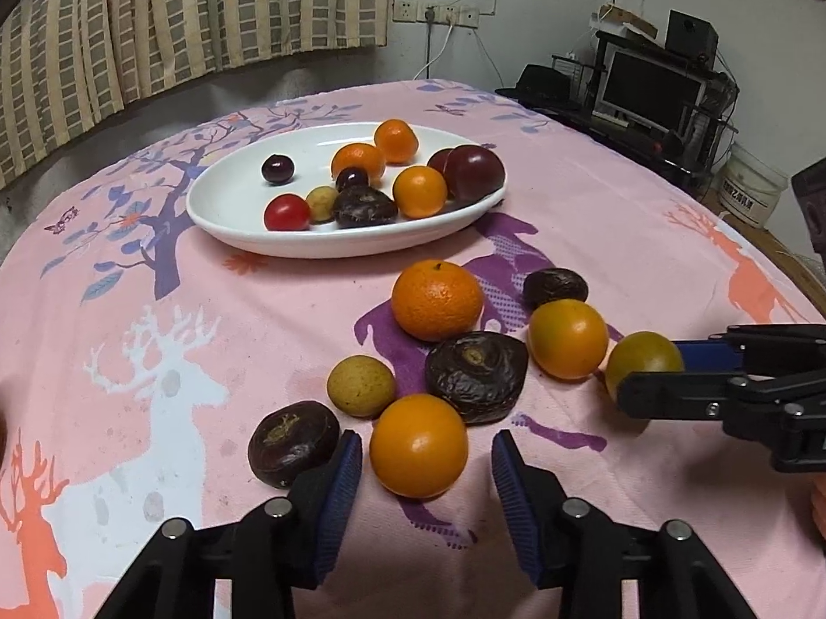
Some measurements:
Q: Knock the small orange at x=417, y=445 into the monitor at x=652, y=94: which way does the monitor at x=652, y=94 go on camera, left or right?
A: right
Q: With pixel x growing to the right, is the x of the monitor at x=652, y=94 minus the x of the small orange at x=417, y=445 positive or negative?
A: positive
Q: When a scanner sweeps this picture from top to bottom, does it reach the small orange at x=417, y=445 earlier than the monitor at x=652, y=94?
A: no
